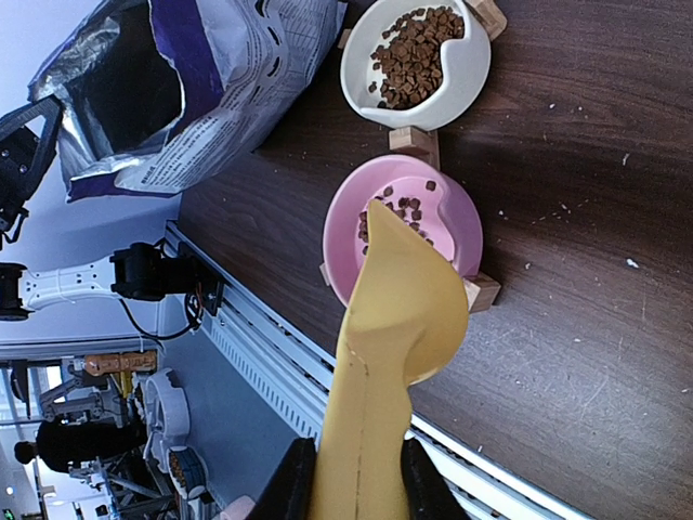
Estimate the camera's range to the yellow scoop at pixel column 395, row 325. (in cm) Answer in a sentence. The yellow scoop at pixel column 395, row 325 has a depth from the camera of 11.5 cm.
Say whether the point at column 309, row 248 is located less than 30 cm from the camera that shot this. no
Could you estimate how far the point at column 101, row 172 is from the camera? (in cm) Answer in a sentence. Seen from the camera, the point at column 101, row 172 lies at a depth of 21.6 cm.
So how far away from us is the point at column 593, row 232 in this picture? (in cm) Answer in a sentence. From where the picture was taken, the point at column 593, row 232 is about 20.9 cm away.
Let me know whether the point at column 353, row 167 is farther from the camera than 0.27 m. yes
